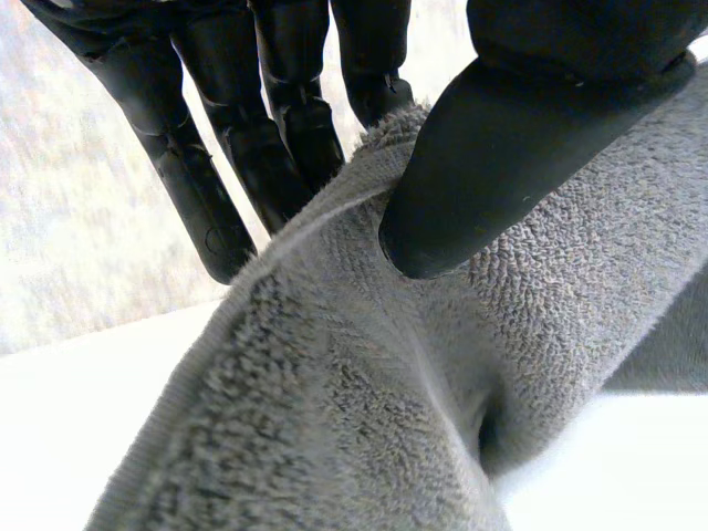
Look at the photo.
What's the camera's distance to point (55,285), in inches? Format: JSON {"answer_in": 23.8}
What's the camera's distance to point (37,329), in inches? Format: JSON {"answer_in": 23.9}
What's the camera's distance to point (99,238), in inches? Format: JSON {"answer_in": 24.1}
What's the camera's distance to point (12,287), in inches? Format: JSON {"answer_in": 23.0}
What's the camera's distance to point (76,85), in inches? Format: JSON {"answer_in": 22.0}
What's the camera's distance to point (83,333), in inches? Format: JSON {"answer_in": 24.9}
